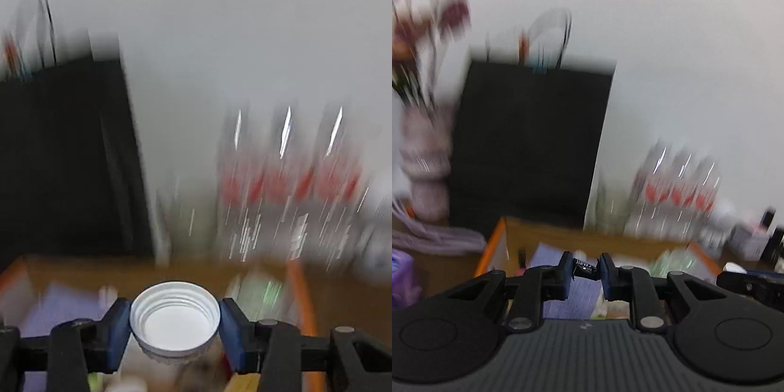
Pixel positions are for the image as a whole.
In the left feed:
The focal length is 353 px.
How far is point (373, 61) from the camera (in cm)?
38.4
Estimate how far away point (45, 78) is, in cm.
40.0
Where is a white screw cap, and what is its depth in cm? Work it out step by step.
Pixel: (173, 319)
Edges: (175, 281), (175, 362)
Size in the image = 362 − 281 = 81 px
Physical size ≈ 3.2 cm
Distance = focal length × physical size / size in the image = 353 × 3.2 / 81 = 13.9 cm
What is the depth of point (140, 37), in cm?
44.9
